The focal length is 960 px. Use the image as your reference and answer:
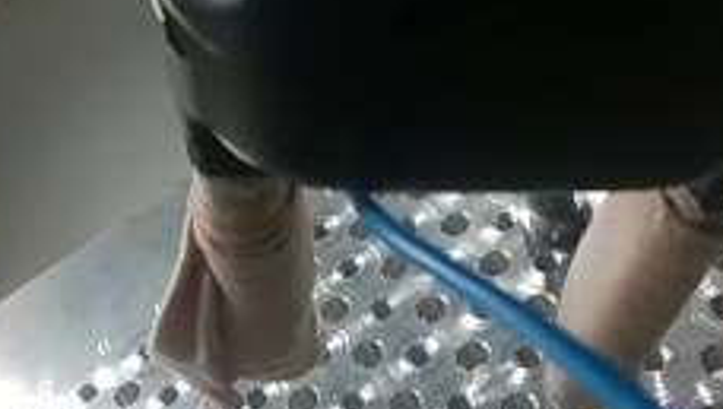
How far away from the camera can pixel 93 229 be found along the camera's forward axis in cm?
150.6

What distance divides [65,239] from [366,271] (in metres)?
1.33

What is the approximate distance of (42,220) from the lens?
61.59 inches

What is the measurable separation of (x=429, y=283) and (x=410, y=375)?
0.093 ft

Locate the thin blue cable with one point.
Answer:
(591, 366)

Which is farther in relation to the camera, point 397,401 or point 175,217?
point 175,217

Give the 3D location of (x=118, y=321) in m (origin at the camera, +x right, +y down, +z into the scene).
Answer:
(-0.072, 0.035, 0.288)

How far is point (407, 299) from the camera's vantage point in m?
0.25

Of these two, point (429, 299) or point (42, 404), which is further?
point (42, 404)

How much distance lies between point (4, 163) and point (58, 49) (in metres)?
0.33

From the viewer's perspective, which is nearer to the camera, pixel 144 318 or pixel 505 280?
pixel 505 280

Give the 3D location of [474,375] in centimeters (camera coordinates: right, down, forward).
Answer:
(2.7, 4.0, 22.4)

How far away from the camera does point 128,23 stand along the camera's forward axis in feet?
6.28

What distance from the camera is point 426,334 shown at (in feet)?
0.78

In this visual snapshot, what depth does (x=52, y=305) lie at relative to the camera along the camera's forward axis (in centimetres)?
30.5

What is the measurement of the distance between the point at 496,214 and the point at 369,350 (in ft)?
0.17

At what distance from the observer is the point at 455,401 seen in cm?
22.2

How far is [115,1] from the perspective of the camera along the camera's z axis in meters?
2.00
